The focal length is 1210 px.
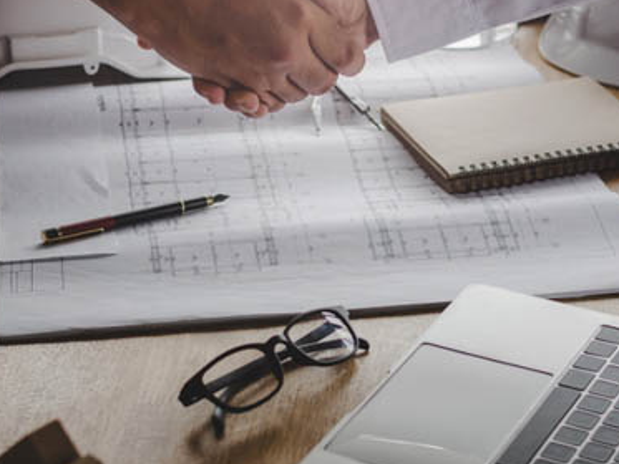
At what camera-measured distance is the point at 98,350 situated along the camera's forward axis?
0.88m

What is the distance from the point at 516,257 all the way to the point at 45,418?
0.41m

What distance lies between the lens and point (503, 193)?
1.09 meters

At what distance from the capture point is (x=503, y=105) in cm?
119

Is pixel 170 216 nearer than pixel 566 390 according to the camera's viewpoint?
No

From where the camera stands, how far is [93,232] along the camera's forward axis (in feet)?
3.33

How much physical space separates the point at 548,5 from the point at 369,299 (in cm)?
43

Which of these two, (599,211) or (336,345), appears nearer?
(336,345)

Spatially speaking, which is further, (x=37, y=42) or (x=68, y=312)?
(x=37, y=42)

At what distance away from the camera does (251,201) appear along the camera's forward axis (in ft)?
3.52

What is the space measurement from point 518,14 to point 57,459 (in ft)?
2.58

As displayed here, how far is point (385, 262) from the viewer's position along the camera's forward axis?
3.22 ft

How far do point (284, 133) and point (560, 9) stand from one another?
333 millimetres

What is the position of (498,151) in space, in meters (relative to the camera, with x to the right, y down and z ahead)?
(0.17, -0.07, 1.11)

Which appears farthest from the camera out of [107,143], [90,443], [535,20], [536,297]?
[535,20]

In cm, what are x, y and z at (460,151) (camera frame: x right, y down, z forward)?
(14, -7, 111)

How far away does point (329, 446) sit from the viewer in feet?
2.45

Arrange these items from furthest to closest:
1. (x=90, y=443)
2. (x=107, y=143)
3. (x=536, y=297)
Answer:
(x=107, y=143) > (x=536, y=297) > (x=90, y=443)

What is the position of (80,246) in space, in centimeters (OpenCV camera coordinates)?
(-19, 1, 100)

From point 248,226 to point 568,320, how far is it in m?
0.29

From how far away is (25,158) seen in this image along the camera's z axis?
112 centimetres

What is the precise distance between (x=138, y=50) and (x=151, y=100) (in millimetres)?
63

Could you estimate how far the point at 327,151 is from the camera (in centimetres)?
117
